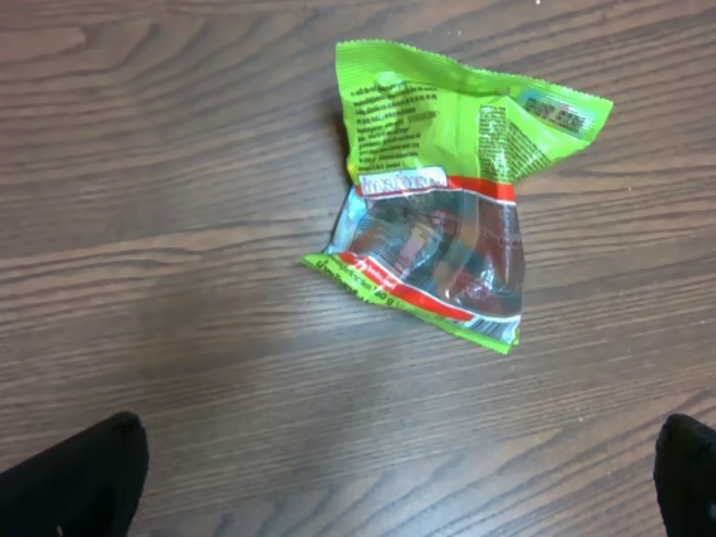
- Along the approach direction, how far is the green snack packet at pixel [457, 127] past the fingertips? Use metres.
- 0.183 m.
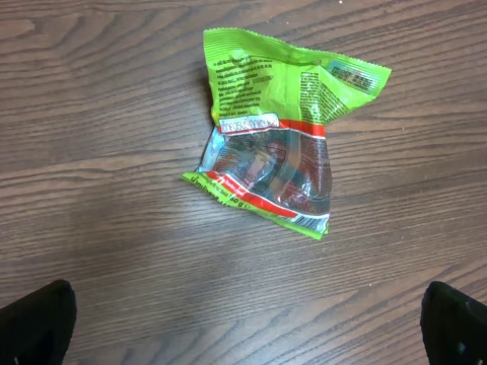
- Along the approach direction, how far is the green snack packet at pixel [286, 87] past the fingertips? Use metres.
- 0.184 m.
